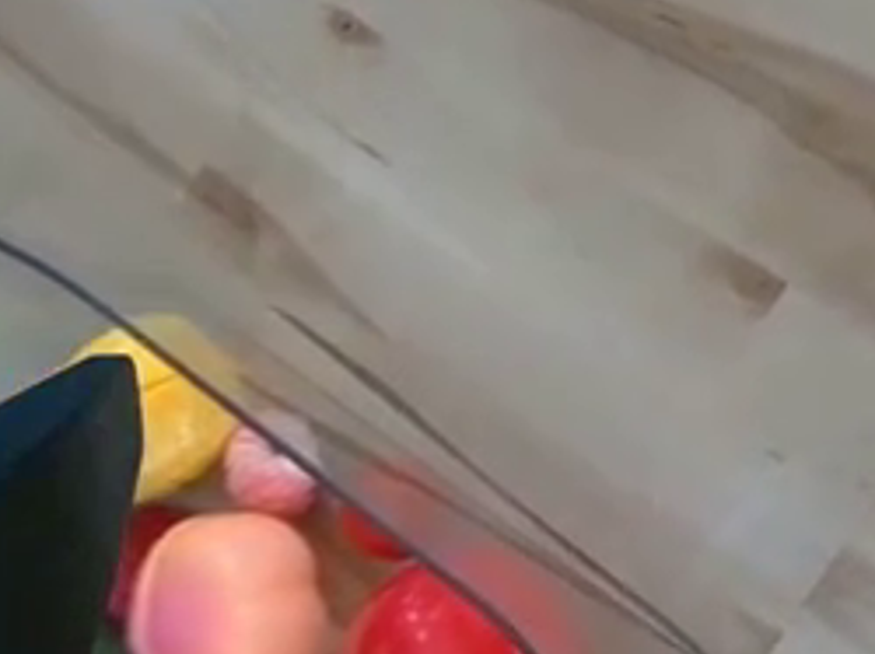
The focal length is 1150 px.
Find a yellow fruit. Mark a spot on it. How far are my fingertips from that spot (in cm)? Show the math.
Where the fingertips would meet: at (561, 406), depth ≈ 10.9 cm
Yellow fruit: at (187, 421), depth ≈ 30.6 cm
Ahead = object depth − fingertip depth = 30.6 − 10.9 = 19.7 cm
Right of the fingertips ≈ -8.1 cm
Down from the fingertips ≈ 3.8 cm
Straight-line distance = √(ahead² + right² + down²) = √(19.7² + (-8.1)² + 3.8²) = 21.6 cm
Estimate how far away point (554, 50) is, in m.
0.324
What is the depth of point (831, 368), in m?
0.275
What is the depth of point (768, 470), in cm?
27.7
